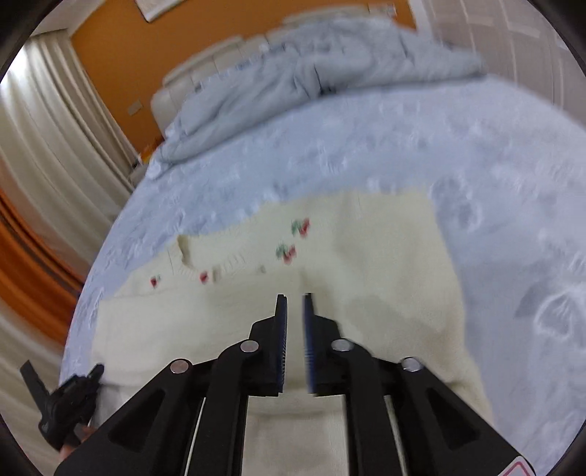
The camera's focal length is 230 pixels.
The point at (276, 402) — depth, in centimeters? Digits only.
14
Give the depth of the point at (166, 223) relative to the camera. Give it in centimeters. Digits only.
42
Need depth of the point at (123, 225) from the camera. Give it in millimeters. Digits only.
569
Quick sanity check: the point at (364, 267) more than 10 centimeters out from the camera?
yes
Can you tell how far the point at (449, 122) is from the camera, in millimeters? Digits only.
316
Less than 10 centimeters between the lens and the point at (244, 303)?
no
